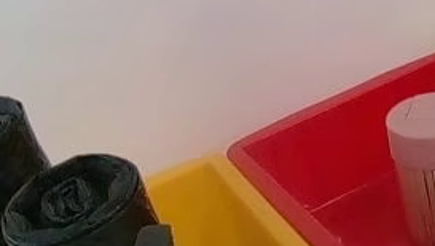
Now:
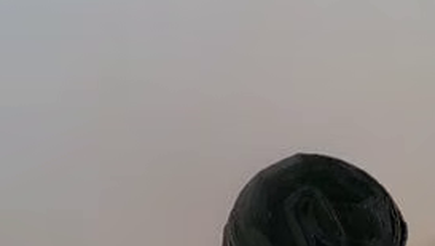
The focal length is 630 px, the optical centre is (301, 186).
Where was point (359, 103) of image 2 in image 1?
out of view
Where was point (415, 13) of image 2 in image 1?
out of view
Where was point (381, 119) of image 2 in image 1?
out of view
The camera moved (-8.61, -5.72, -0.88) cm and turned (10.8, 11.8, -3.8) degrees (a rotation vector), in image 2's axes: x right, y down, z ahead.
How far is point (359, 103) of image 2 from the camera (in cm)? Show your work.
Match in image 1: out of view, so can't triangulate
Depth by eye ≈ 49.5 cm
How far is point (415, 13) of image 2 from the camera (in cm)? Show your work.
Match in image 1: out of view, so can't triangulate
Depth by eye ≈ 50.8 cm
